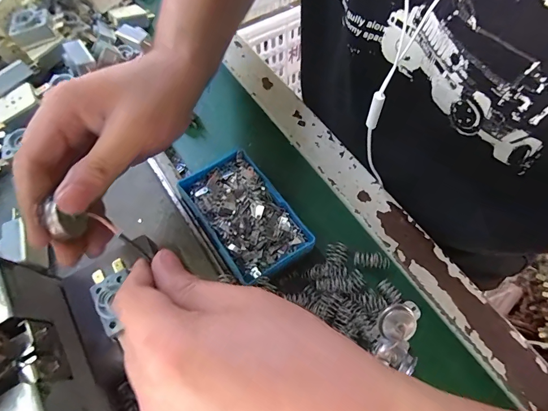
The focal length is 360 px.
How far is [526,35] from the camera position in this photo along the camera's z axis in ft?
0.564

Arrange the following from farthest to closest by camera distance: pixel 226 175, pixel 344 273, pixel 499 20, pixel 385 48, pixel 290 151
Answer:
1. pixel 290 151
2. pixel 226 175
3. pixel 344 273
4. pixel 385 48
5. pixel 499 20

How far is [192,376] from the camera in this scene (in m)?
0.123

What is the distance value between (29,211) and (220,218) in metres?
0.156

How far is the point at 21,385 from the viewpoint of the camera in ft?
0.583

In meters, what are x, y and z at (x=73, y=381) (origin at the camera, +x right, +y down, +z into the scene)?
(-0.117, 0.103, 0.208)

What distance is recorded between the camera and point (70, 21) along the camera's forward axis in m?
0.376

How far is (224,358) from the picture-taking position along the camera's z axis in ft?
0.409

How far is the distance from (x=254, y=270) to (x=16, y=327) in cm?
15.8

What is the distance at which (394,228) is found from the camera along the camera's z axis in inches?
12.46

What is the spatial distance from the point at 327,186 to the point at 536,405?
23.0 centimetres

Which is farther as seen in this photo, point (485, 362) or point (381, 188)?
point (381, 188)

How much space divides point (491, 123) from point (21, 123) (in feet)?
1.230

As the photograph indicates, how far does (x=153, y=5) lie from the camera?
47.6 centimetres

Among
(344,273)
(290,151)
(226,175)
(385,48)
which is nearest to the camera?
(385,48)

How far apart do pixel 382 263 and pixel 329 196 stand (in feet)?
0.251

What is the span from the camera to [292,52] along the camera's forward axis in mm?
715

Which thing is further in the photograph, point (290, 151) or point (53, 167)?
point (290, 151)

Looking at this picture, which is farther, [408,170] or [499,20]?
[408,170]

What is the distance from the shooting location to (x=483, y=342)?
0.903ft

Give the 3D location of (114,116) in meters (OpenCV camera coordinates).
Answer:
(-0.088, -0.049, 0.195)

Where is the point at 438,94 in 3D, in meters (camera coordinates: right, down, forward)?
(0.113, -0.076, 0.243)

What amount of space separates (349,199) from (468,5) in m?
0.179
